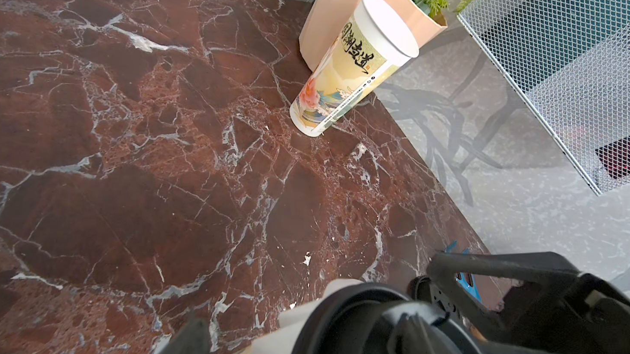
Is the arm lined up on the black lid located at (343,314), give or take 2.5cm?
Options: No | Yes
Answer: Yes
